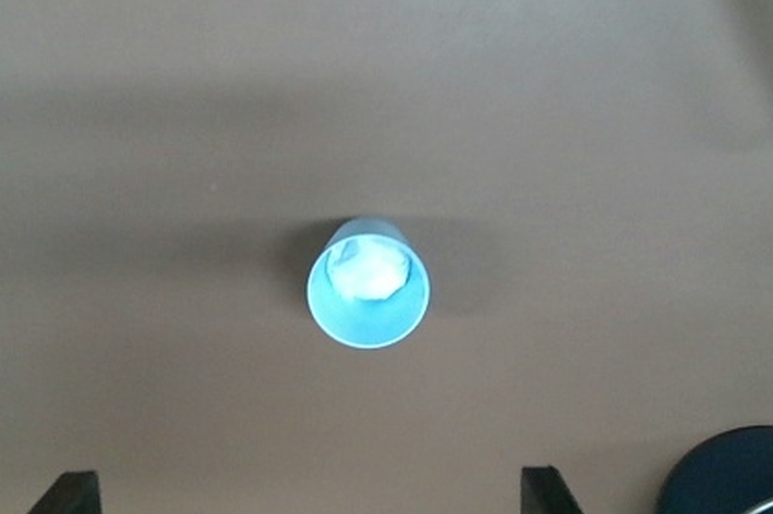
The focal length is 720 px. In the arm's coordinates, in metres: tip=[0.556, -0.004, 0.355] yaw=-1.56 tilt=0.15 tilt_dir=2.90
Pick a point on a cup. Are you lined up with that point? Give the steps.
Cup: pixel (369, 280)
Spot straight below the gripper: (359, 170)
Error right in the image ≈ 0.007 m
Error up in the image ≈ -0.075 m
Image right, in the arm's axes = (cos(yaw), sin(yaw)) = (cos(-1.56), sin(-1.56)) = (0.011, -1.000)
Image up, in the arm's axes = (-sin(yaw), cos(yaw)) = (1.000, 0.011)
Move = error right × image right + error up × image up = 0.007 × (0.011, -1.000) + (-0.075) × (1.000, 0.011) = (-0.075, -0.008) m
Target = tip + move = (0.556, -0.004) + (-0.075, -0.008) = (0.481, -0.012) m
Distance to move = √((-0.075)² + (-0.008)²) = 0.075 m
Lined up (within 0.02 m)? 0.075 ≥ 0.02, so no
